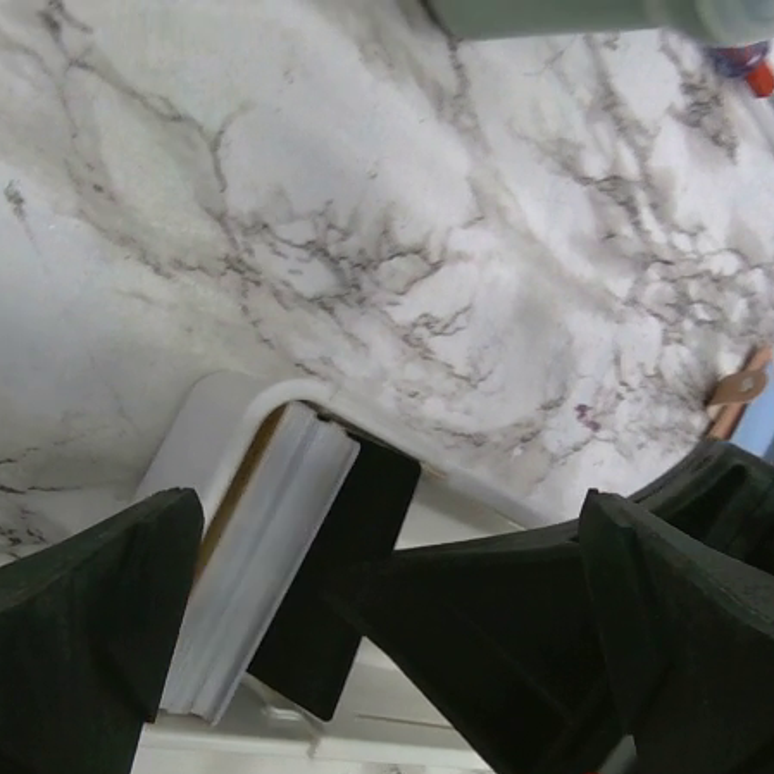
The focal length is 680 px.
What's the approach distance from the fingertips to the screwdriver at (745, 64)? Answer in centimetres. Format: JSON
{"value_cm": 26}
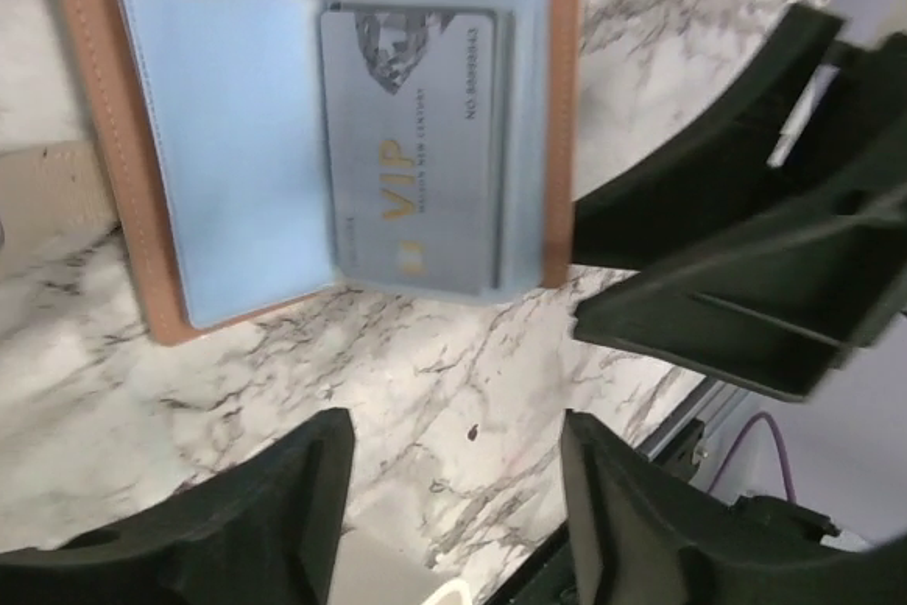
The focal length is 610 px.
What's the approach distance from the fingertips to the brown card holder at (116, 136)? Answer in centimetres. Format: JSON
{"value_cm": 6}
